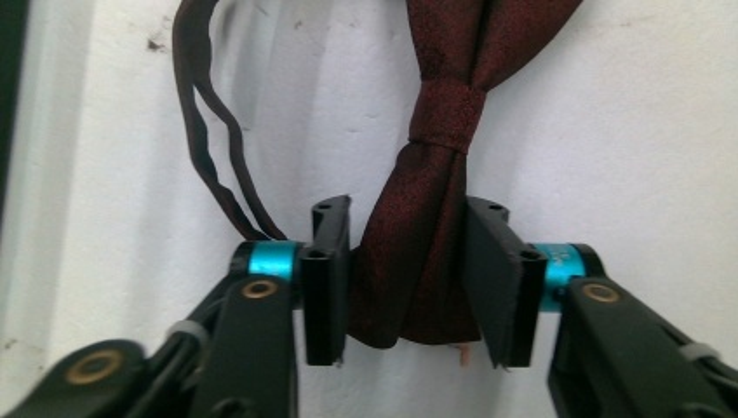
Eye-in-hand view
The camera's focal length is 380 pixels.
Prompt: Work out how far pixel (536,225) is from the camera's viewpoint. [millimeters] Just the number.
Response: 110

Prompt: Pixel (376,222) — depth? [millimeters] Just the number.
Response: 88

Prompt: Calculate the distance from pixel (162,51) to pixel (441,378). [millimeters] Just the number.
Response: 138

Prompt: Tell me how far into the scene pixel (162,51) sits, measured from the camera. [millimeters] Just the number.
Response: 126

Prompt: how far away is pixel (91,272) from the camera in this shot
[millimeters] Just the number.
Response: 128

